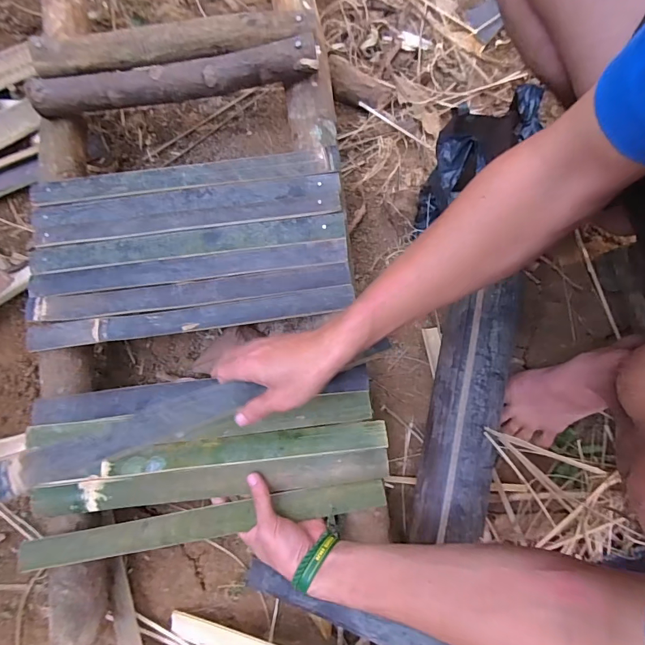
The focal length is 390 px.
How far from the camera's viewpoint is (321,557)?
40.8 cm

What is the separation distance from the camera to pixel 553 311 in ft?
1.952

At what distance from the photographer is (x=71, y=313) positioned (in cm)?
49.0

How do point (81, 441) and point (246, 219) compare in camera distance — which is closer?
point (81, 441)

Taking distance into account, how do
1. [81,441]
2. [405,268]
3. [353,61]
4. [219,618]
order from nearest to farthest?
[405,268] < [81,441] < [219,618] < [353,61]

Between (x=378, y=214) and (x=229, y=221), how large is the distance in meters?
0.241

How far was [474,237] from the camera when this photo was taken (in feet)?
1.037

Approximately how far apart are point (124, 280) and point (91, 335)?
7.9 cm

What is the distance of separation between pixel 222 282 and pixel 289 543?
307 millimetres

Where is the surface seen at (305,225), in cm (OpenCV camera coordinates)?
(-2.2, -12.4, 50.3)

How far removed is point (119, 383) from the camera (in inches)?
22.67

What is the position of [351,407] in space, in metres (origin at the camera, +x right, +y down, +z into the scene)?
(0.035, 0.102, 0.471)

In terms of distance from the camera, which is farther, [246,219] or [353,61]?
[353,61]

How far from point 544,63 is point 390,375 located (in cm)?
40.4

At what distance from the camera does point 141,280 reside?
0.495m

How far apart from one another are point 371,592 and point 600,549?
32.0 cm

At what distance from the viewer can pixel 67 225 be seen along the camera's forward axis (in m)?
0.514

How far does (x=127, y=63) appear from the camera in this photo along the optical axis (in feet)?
1.765

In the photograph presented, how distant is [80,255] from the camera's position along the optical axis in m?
0.505

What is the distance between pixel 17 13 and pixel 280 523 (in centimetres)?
97.4

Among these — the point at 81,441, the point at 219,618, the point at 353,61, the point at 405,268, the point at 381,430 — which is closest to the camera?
the point at 405,268

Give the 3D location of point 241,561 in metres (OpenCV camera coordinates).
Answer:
(-0.110, 0.324, 0.531)

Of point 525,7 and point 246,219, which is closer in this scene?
point 525,7
